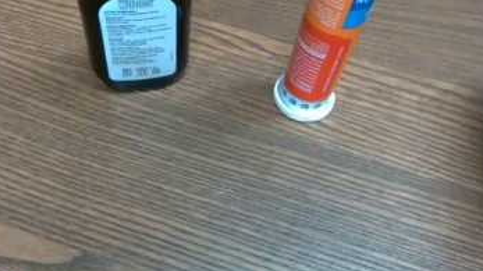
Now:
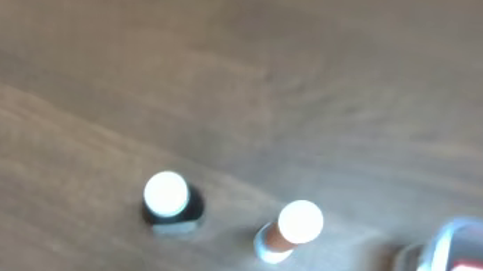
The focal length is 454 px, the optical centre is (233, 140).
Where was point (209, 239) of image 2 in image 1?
[197, 97]
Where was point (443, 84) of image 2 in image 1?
out of view
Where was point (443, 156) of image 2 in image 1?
out of view
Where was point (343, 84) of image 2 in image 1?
out of view
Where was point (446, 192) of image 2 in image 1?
out of view
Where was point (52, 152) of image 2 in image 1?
out of view
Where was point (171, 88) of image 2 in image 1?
out of view
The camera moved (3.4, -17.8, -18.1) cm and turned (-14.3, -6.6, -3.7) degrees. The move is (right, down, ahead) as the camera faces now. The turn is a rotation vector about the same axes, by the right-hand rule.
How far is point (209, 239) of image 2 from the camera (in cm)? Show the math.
In image 1: (197, 97)
Lens distortion: small
With the camera's turn undone = (197, 97) rotated by (14.3, 6.6, 3.7) degrees = (256, -23)
Shift in y = -23 − 239 = -262 px
Pixels from centre = -23 − 140 = -163 px
Depth = (focal length × move down − pixels from centre × move ahead) ÷ shift = (454 × (-17.8) − (-163) × (-18.1)) ÷ (-262) = (-8081.2 − 2950.3) ÷ (-262) = -11031.5 ÷ (-262) = 42.1 cm
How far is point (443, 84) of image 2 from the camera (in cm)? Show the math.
In image 1: out of view, so can't triangulate
Estimated depth ≈ 48.0 cm
